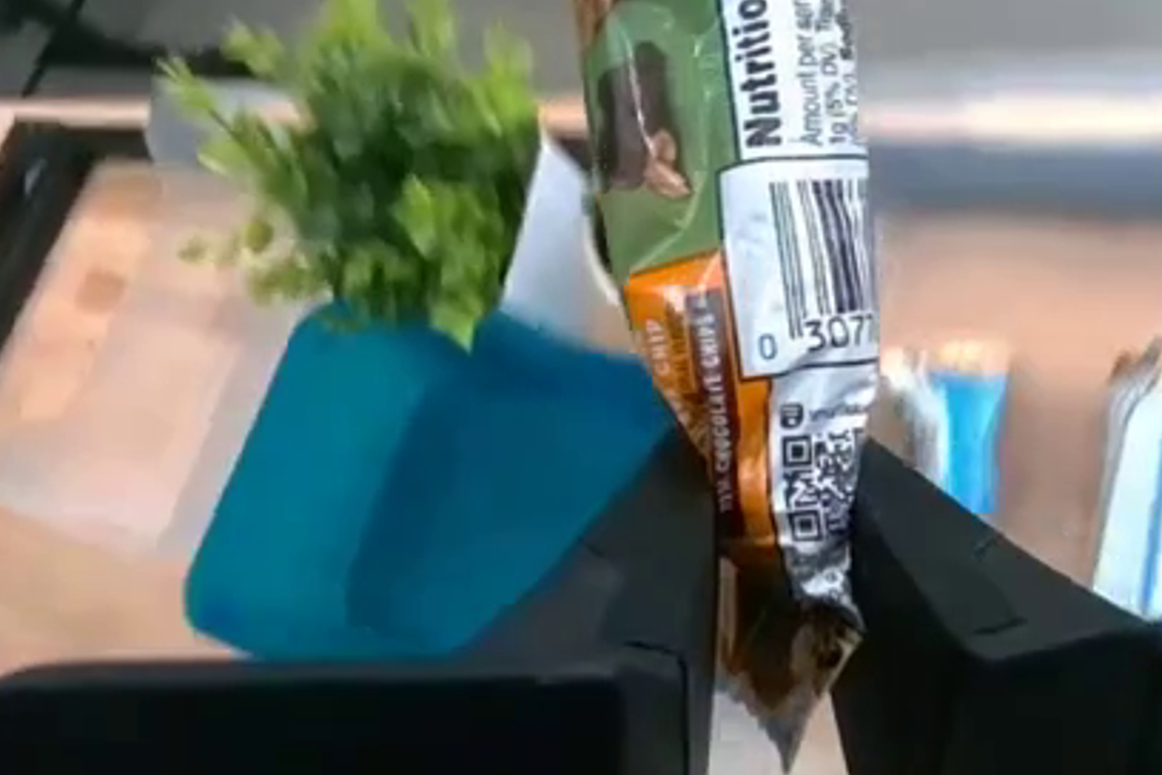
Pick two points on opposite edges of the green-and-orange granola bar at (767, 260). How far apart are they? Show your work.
Physical span: about 2.4 cm
Endpoints: (609, 280), (872, 247)
Span in the image = sqrt((872 - 609)^2 + (280 - 247)^2) = 265 px
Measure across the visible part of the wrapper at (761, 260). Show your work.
Physical span: about 2.3 cm
Endpoints: (610, 280), (870, 247)
Span in the image = sqrt((870 - 610)^2 + (280 - 247)^2) = 262 px
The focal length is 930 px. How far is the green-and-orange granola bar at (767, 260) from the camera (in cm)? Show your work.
Depth = focal length * physical span / span in the image = 930 * 2.4 / 265 = 8.4 cm
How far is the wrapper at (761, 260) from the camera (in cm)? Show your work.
Depth = focal length * physical span / span in the image = 930 * 2.3 / 262 = 8.2 cm
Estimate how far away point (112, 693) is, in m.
0.034
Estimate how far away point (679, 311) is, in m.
0.080
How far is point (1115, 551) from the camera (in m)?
0.235
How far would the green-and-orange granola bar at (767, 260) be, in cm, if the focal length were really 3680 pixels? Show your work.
Depth = focal length * physical span / span in the image = 3680 * 2.4 / 265 = 33.3 cm
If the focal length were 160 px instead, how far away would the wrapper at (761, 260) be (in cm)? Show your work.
Depth = focal length * physical span / span in the image = 160 * 2.3 / 262 = 1.4 cm
